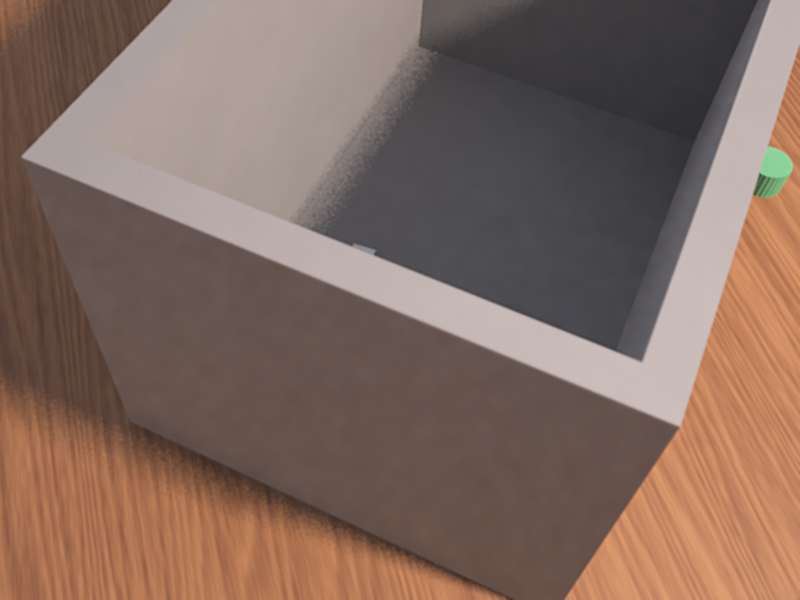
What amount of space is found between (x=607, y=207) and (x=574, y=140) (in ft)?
0.17

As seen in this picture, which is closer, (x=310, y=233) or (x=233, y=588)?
(x=310, y=233)

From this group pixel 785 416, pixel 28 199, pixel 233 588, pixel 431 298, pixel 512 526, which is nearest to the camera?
pixel 431 298

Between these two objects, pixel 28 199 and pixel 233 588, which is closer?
pixel 233 588

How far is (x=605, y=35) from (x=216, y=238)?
1.029 feet

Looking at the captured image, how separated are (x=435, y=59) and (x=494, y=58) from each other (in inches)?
1.42

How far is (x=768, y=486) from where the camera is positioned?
16.10 inches

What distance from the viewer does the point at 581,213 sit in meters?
0.49

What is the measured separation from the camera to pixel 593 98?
0.53 metres

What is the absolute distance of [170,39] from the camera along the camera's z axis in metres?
0.30

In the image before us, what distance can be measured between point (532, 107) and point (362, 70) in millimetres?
110

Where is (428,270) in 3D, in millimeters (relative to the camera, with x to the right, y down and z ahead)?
(14, -15, 463)

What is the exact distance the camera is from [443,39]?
1.790 feet

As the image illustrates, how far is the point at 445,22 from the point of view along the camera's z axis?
1.756 ft

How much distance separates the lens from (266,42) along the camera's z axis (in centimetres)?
36.1

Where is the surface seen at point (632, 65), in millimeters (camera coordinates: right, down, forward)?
(127, -128, 503)

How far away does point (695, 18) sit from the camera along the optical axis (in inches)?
18.34

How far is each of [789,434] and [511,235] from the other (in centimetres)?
16.4

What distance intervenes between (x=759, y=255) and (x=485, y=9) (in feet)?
0.66

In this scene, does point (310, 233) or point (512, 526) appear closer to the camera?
point (310, 233)

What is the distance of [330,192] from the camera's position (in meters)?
0.49

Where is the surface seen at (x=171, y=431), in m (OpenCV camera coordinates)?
(-0.099, 0.057, 0.397)

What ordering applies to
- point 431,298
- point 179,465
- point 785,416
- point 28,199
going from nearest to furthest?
point 431,298 < point 179,465 < point 785,416 < point 28,199
